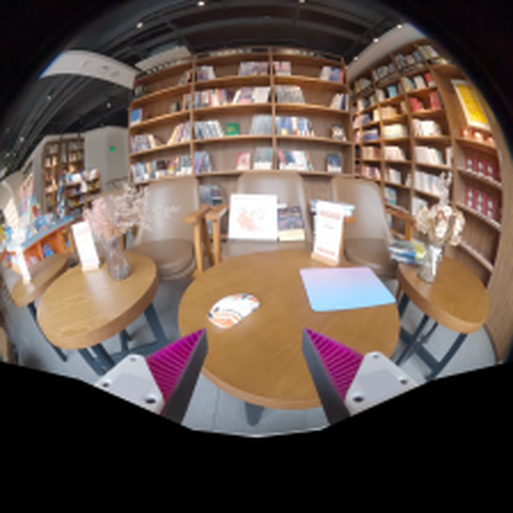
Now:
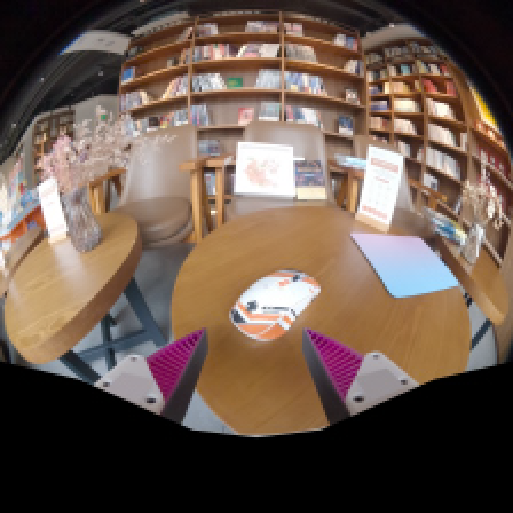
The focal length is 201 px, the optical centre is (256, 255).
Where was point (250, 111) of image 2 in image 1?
[247, 156]
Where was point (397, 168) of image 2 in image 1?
[339, 216]
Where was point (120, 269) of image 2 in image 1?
[146, 292]
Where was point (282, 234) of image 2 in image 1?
[250, 272]
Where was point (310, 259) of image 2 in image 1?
[262, 288]
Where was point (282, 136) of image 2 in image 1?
[269, 185]
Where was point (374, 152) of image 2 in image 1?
[322, 205]
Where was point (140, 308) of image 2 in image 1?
[155, 325]
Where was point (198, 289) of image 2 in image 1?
[193, 304]
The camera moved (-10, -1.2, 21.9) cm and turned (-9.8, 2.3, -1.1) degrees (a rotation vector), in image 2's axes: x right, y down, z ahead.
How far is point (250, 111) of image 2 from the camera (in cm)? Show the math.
Match in image 1: (247, 156)
Lens distortion: too large to triangulate
Depth ≈ 162.1 cm
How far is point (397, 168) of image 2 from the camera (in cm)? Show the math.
Match in image 1: (339, 216)
Lens distortion: too large to triangulate
Depth ≈ 36.3 cm
